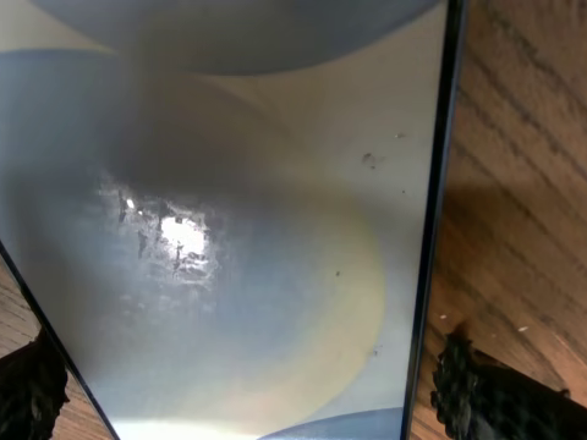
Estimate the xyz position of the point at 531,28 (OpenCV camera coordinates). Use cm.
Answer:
(3.5, -2.8, 6.2)

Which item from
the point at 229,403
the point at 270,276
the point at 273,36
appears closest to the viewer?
the point at 273,36

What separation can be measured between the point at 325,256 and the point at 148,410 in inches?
2.71

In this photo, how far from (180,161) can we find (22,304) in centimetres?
5.4

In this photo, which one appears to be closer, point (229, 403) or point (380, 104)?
point (380, 104)

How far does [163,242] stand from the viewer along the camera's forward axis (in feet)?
0.251

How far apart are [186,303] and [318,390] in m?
0.044

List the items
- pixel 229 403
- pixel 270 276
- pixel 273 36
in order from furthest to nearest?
pixel 229 403 → pixel 270 276 → pixel 273 36

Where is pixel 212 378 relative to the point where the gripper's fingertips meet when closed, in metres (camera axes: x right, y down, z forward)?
(-0.011, 0.006, 0.005)

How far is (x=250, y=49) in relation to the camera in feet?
0.194

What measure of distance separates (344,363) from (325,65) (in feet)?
0.230

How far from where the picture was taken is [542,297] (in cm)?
9.2

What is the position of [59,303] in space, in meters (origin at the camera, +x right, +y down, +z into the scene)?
(-0.052, 0.019, 0.083)

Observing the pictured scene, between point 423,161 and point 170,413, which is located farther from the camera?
point 170,413

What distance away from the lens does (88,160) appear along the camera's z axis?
2.62 inches

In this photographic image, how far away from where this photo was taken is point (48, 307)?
0.084 metres

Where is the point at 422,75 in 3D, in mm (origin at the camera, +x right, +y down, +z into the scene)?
(20, -22, 63)

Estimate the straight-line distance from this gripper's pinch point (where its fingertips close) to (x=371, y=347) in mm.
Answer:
28

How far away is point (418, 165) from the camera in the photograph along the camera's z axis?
0.072 metres

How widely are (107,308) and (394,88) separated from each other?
73mm

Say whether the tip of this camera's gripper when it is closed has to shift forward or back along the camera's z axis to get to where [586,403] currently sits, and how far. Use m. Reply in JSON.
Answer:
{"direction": "forward", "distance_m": 0.020}

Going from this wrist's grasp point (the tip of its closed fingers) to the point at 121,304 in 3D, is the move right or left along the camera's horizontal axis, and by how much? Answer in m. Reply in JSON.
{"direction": "left", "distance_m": 0.028}

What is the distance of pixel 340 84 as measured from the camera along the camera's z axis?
0.207 ft

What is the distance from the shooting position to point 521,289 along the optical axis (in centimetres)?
9.0

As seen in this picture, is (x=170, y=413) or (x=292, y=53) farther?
(x=170, y=413)

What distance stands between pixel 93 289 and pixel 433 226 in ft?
0.233

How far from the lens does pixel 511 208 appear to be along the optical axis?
0.078 metres
